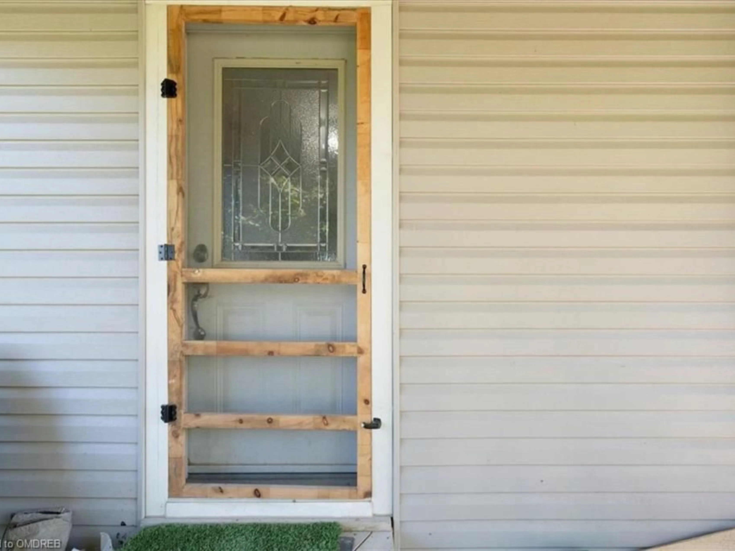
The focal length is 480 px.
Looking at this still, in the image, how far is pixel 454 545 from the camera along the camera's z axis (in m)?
1.98

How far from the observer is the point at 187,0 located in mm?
1962

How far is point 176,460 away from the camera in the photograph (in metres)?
1.99

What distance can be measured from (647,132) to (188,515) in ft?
7.98

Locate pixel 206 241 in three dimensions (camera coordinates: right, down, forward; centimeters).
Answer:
(-68, -14, 207)

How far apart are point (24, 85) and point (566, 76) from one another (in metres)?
2.20

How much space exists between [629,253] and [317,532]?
5.47 feet

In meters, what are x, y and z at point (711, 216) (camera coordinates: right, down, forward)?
(1.40, -0.24, 1.95)

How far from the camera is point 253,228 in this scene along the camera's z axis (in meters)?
2.06

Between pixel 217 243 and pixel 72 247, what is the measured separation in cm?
57

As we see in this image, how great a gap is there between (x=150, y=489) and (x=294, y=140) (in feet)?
5.12

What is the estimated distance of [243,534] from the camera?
1.86m

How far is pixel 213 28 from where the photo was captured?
2049 mm

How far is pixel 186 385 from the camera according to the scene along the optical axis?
206 cm

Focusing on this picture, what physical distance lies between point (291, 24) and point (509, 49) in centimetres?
90

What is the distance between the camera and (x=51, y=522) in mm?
1890

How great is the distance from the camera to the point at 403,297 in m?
1.96

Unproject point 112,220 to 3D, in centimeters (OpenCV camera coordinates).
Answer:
(-104, -22, 198)
